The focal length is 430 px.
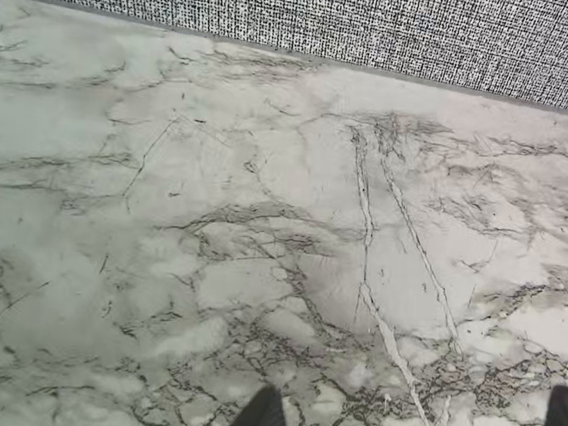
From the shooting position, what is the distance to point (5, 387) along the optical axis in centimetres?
28.6

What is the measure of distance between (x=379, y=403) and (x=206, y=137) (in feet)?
0.776

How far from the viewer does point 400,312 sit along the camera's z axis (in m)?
0.306

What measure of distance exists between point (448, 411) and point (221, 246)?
18.6 centimetres

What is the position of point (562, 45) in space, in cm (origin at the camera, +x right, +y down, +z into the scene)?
(31.9, -18.1, 42.0)

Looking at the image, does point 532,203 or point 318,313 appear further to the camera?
point 532,203

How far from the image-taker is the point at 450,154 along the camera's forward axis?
0.391 m

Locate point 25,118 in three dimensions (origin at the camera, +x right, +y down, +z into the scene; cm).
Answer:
(-18.3, -7.0, 38.7)

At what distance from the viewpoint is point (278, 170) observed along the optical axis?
0.371 metres

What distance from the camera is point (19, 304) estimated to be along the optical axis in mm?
310

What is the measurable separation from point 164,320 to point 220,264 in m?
0.045

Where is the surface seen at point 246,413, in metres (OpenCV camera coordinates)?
(-0.005, 0.035, 0.091)

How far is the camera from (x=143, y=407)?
27.8 cm

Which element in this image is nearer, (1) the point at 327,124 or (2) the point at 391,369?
(2) the point at 391,369

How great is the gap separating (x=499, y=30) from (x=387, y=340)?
344 mm

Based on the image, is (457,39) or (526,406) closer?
(526,406)

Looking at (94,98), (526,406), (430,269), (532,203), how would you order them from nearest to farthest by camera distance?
(526,406), (430,269), (532,203), (94,98)

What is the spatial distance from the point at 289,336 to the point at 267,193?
0.358 feet

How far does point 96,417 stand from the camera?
276 mm

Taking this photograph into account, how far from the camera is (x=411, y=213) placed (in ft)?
1.159

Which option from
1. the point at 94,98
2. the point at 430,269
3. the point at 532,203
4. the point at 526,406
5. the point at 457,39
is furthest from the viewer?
the point at 457,39

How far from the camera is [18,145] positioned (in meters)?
0.373

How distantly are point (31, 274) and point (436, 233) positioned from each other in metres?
0.271
